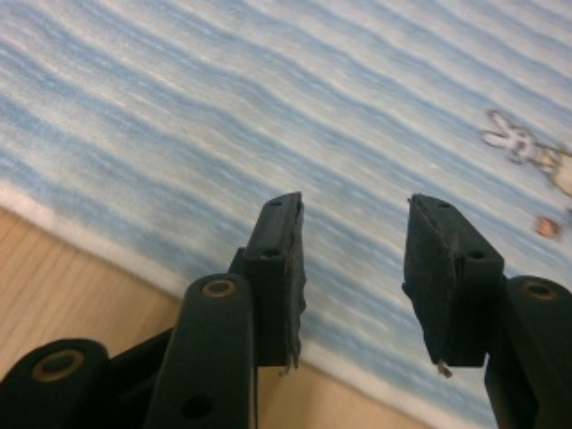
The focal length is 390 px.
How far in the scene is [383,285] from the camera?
160 millimetres

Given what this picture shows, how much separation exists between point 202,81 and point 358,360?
13.6cm

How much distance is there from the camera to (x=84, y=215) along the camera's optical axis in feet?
0.517

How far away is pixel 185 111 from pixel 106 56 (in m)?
0.043

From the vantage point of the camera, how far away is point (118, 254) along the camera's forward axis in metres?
0.155

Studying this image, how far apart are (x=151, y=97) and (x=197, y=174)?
4.0cm

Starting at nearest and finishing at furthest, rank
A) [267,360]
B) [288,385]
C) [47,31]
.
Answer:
[267,360]
[288,385]
[47,31]

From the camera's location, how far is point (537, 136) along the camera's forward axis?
186 millimetres

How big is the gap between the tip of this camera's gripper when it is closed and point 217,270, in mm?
66

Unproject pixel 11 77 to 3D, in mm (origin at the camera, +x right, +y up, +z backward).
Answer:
(-113, 56, -170)

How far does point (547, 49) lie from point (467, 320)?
0.667 ft

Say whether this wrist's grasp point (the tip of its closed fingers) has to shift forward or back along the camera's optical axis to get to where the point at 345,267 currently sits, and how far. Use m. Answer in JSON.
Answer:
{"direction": "forward", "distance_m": 0.049}

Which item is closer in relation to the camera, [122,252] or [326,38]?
[122,252]

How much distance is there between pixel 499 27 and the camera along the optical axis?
0.202 meters

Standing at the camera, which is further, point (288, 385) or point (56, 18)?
point (56, 18)

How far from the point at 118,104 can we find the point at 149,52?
2.8cm

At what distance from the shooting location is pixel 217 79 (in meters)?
0.177

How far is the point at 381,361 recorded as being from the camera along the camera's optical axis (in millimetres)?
152

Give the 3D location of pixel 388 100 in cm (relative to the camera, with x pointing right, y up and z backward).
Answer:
(5.0, 5.5, -18.3)

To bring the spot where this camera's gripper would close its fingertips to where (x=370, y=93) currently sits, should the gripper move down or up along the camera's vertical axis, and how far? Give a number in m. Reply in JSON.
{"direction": "up", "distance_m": 0.065}

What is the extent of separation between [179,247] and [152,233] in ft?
0.039

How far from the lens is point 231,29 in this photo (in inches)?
7.27

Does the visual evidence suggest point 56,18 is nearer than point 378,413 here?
No

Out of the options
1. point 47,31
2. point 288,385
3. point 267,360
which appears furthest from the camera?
point 47,31

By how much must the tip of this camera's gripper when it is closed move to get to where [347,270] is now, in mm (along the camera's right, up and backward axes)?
(6, -16, -48)

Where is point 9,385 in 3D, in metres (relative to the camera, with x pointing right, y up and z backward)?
(-0.038, -0.024, -0.057)

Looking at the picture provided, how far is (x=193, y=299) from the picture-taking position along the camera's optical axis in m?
0.070
